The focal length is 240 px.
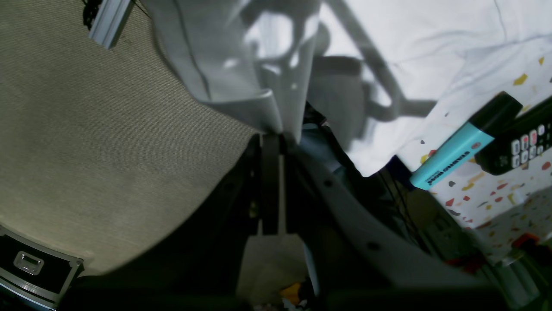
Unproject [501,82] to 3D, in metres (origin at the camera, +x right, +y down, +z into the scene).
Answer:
(0.183, -0.060, 0.191)

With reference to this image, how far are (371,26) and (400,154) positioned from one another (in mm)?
128

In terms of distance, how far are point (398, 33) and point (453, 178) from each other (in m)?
0.18

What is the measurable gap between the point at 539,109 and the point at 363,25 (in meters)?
0.19

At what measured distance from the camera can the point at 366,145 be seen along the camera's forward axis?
213 millimetres

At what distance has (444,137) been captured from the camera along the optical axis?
0.22m

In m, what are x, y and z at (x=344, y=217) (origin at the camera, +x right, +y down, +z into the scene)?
(0.019, 0.017, 0.066)

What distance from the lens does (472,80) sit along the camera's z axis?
0.613 ft

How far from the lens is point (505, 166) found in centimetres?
21.6

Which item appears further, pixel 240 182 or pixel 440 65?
pixel 440 65

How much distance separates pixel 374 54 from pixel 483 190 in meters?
0.23

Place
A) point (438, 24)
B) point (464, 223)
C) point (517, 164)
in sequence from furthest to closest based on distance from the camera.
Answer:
1. point (464, 223)
2. point (517, 164)
3. point (438, 24)

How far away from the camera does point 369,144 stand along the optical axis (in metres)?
0.21

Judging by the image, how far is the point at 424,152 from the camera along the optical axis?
232 millimetres

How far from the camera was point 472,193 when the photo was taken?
27.4cm

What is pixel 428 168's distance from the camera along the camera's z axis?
0.24 m

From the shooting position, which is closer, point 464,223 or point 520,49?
point 520,49

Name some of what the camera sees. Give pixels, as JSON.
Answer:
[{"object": "fabric", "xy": [241, 65]}]
